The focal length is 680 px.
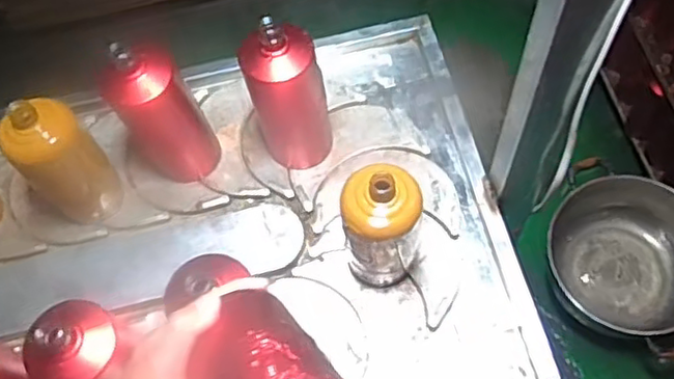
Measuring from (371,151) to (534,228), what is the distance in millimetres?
643

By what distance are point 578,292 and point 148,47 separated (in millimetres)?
1321

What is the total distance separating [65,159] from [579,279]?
1031 millimetres

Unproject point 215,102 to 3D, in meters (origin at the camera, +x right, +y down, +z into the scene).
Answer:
(-0.156, -0.113, 0.911)

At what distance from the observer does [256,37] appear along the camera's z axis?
725 millimetres

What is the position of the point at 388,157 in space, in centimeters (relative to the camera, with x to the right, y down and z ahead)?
(6.9, -4.0, 87.2)

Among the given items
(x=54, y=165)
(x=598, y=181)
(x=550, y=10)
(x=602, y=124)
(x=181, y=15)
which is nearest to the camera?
(x=550, y=10)

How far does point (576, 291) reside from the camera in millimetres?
1369

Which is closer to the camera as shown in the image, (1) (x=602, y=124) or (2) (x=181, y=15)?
(1) (x=602, y=124)

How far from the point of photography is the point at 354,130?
894mm

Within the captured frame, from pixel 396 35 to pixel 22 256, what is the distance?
1.845 feet

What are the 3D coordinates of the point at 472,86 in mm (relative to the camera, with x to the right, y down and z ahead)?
(354, -263, 1744)

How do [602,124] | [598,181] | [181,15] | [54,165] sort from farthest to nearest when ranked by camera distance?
[181,15]
[602,124]
[598,181]
[54,165]

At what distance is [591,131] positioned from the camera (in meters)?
1.74

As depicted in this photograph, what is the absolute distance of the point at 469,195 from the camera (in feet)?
2.74

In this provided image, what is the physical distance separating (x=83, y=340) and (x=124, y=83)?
27.2 centimetres

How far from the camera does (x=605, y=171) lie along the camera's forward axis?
139.1cm

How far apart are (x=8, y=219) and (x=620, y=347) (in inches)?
46.73

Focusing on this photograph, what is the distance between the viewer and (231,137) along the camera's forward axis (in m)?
0.91

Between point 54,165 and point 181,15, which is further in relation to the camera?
point 181,15

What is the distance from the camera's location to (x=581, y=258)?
142.1 centimetres

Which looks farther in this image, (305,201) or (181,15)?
(181,15)

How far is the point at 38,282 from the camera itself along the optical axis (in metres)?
0.84
